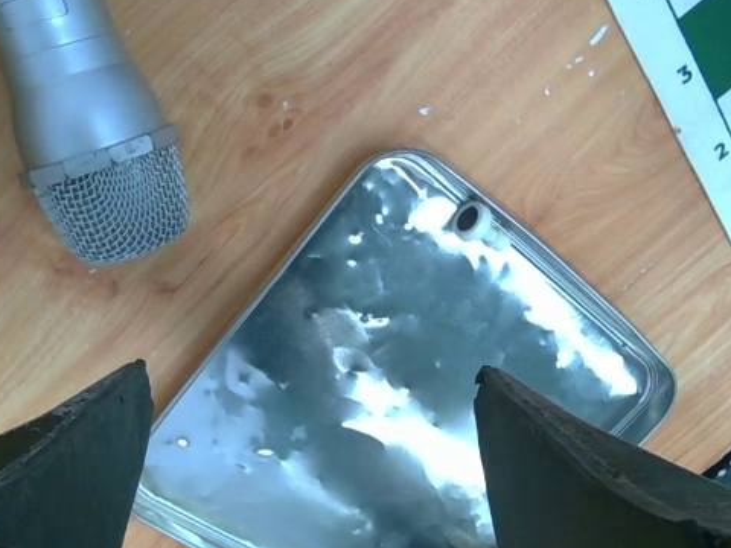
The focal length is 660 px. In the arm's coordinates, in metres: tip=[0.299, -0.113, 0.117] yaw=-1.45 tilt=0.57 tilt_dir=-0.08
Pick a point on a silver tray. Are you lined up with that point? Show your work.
Silver tray: at (314, 484)
Going straight down, the gripper lands at: (277, 257)
Gap right in the image: about 0.017 m
Gap up in the image: about -0.105 m
Image right, in the arm's axes = (cos(yaw), sin(yaw)) = (cos(-1.45), sin(-1.45)) = (0.121, -0.993)
Image up, in the arm's axes = (-sin(yaw), cos(yaw)) = (0.993, 0.121)
Move = gap right * image right + gap up * image up = 0.017 * (0.121, -0.993) + (-0.105) * (0.993, 0.121) = (-0.102, -0.030) m
Target = tip + move = (0.299, -0.113) + (-0.102, -0.030) = (0.197, -0.143) m
Distance to move = sqrt((-0.102)^2 + (-0.030)^2) = 0.106 m
Lined up (within 0.02 m)? 0.106 >= 0.02, so no
